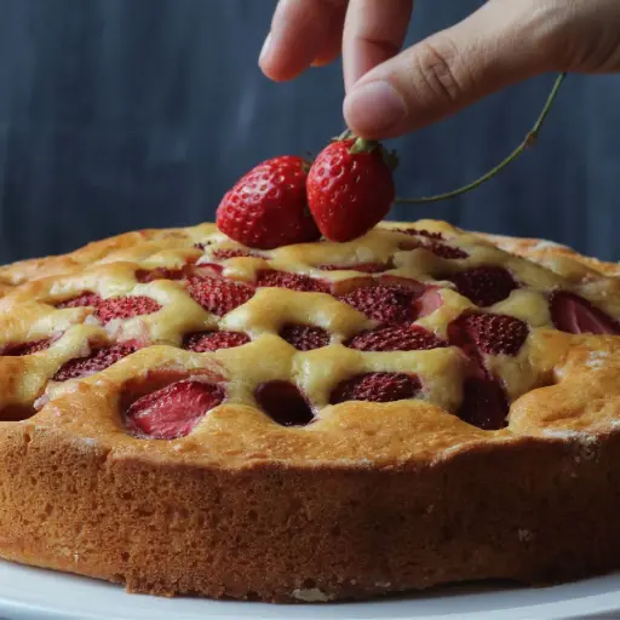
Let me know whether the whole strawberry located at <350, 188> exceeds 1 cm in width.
yes

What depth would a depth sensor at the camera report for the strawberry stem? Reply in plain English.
Approximately 49.3 cm.

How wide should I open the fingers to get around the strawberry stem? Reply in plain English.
About 0.2 cm.

